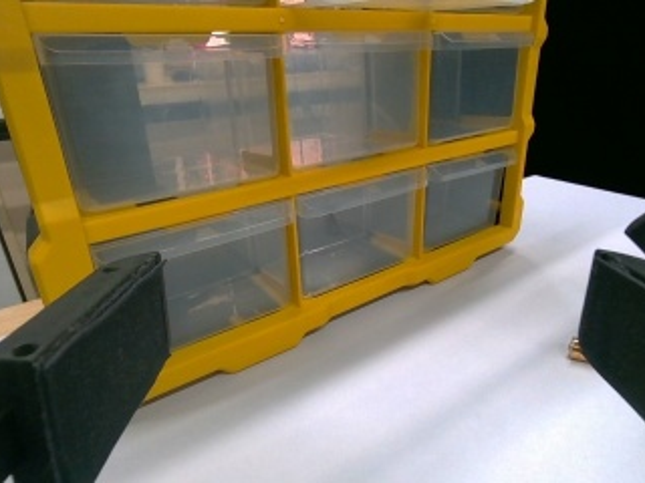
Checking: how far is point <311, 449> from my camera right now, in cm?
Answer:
I'd estimate 22.6cm.
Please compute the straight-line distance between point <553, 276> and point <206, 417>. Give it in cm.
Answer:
Around 31.5cm.
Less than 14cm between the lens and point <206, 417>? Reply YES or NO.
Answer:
NO
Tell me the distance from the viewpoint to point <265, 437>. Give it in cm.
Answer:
Somewhere near 23.5cm.
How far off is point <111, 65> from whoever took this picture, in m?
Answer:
Around 0.201m.
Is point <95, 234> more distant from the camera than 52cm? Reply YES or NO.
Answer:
NO
